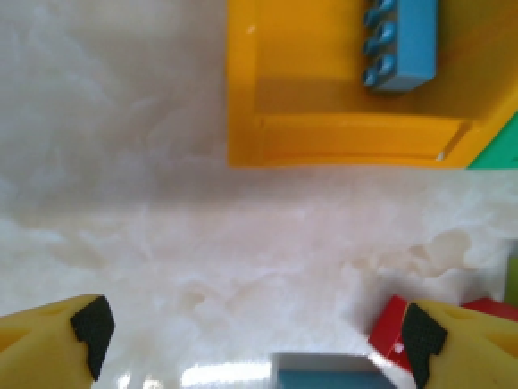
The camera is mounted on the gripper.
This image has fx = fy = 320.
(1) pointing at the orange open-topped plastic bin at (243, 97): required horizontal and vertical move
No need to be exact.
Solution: Left: 0 inches, up: 2 inches.
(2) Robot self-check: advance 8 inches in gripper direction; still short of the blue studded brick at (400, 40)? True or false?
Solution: False.
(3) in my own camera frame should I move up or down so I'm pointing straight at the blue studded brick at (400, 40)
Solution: Up.
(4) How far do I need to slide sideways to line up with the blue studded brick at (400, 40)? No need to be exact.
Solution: Right: 3 inches.
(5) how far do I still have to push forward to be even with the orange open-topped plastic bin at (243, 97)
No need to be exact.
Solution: 2 inches.
